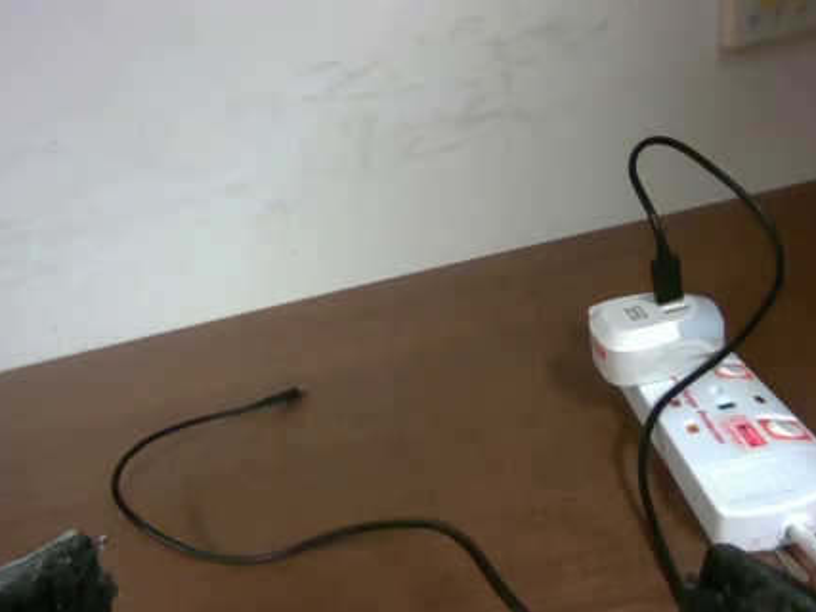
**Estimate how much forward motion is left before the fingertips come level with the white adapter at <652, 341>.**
Around 0.239 m forward.

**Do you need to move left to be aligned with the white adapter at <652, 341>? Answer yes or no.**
No.

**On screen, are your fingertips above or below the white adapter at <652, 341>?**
In the picture, the fingertips are below the white adapter at <652, 341>.

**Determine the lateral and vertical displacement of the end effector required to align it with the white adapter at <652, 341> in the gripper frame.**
Move the gripper 0.135 m right and 0.069 m down.

